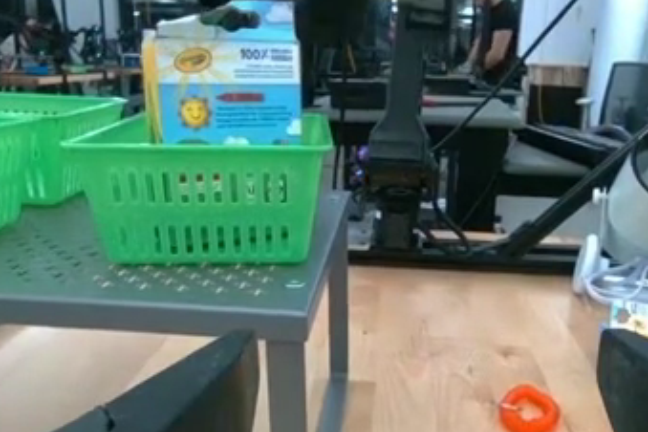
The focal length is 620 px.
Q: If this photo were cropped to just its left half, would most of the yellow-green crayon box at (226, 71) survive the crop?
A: yes
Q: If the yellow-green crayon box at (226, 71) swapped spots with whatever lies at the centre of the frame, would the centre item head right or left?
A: left
